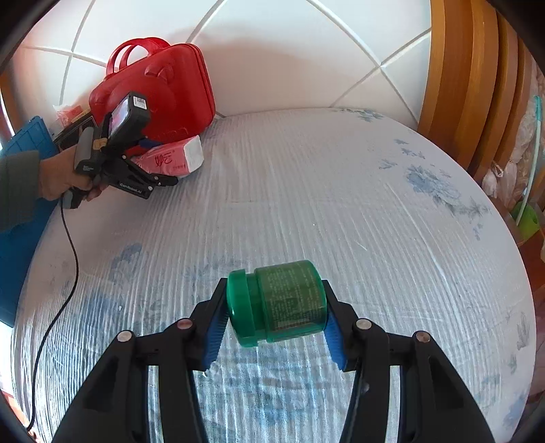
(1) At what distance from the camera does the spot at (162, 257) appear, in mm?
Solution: Roughly 240 mm.
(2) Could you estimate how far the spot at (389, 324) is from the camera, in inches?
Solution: Approximately 6.4 in.
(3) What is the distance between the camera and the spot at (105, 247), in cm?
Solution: Close to 26.2 cm.
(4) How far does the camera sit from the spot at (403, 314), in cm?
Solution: Close to 16.6 cm.
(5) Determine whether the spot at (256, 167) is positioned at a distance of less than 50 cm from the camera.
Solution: Yes.
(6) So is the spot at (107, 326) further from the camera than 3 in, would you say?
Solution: Yes.
